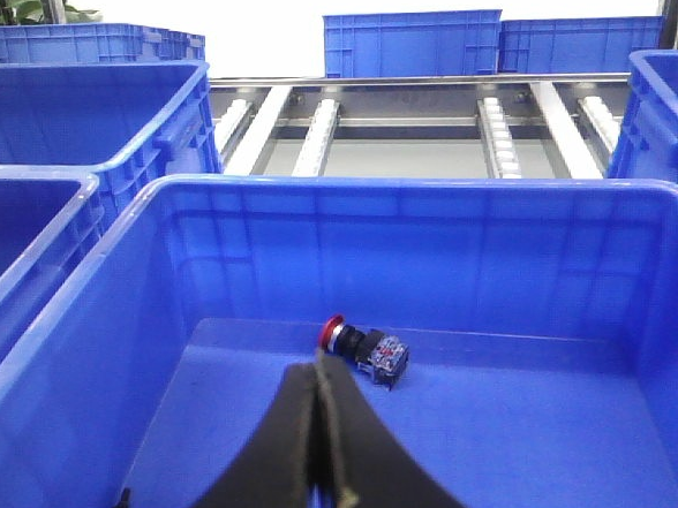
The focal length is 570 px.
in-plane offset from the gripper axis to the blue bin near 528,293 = 18.9 centimeters right, 14.0 centimeters down
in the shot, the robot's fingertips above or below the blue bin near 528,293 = below
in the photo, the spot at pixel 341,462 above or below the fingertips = below
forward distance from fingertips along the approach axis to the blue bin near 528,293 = 35.6 centimeters
